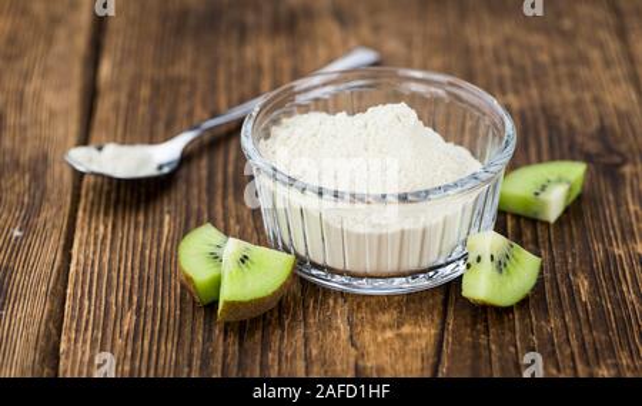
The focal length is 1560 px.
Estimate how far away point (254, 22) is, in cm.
67.9
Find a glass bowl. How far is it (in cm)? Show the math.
Location: (381, 220)
Edges: (264, 220), (512, 146)
Span in pixels = sqrt((512 - 264)^2 + (220 - 146)^2) = 259 px
Real span ≈ 8.3 cm
Depth = focal length * real span / span in pixels = 1560 * 8.3 / 259 = 50.0 cm
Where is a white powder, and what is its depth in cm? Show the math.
Location: (365, 170)
Edges: (260, 173), (474, 212)
Span in pixels = sqrt((474 - 260)^2 + (212 - 173)^2) = 218 px
Real span ≈ 6.9 cm
Depth = focal length * real span / span in pixels = 1560 * 6.9 / 218 = 49.4 cm
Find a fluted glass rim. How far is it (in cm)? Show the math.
Location: (387, 198)
Edges: (241, 130), (515, 141)
Span in pixels = sqrt((515 - 241)^2 + (141 - 130)^2) = 274 px
Real span ≈ 8.7 cm
Depth = focal length * real span / span in pixels = 1560 * 8.7 / 274 = 49.5 cm
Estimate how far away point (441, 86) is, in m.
0.551
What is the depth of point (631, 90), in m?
0.621
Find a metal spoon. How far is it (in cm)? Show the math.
Location: (173, 147)
Edges: (84, 173), (378, 56)
Span in pixels = sqrt((378 - 84)^2 + (173 - 56)^2) = 316 px
Real span ≈ 11.5 cm
Depth = focal length * real span / span in pixels = 1560 * 11.5 / 316 = 56.8 cm
